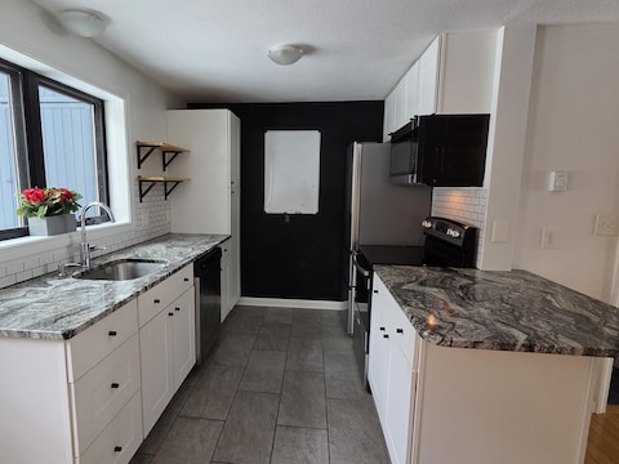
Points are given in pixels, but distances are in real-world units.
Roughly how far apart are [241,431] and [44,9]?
2514mm

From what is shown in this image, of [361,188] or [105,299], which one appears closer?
[105,299]

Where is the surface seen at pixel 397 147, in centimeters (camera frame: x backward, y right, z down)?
(-263, 63, -62)

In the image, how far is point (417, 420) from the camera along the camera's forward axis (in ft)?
4.58

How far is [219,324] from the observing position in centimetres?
298

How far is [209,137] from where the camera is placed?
3.23 metres

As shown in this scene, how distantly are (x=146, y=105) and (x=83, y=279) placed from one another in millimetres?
1684

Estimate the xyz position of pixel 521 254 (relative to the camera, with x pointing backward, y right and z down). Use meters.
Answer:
(-2.20, 1.23, 0.13)

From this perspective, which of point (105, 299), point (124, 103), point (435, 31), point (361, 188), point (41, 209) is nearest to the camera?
point (105, 299)

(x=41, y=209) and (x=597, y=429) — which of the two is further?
(x=597, y=429)

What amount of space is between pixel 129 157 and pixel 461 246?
2417 mm

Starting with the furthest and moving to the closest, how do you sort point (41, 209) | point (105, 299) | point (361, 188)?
point (361, 188), point (41, 209), point (105, 299)

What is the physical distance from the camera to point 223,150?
10.6ft

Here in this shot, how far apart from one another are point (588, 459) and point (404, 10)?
2503 millimetres

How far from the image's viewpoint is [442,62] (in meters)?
2.10

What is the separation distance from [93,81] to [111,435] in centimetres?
201

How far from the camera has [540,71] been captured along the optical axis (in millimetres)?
2092

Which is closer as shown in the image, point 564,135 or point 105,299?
point 105,299

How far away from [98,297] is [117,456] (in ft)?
2.32

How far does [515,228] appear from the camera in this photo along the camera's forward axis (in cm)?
214

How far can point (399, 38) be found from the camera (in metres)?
2.15

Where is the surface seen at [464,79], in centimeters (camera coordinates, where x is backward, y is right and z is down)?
(-211, 88, -88)

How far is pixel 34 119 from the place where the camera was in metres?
1.79
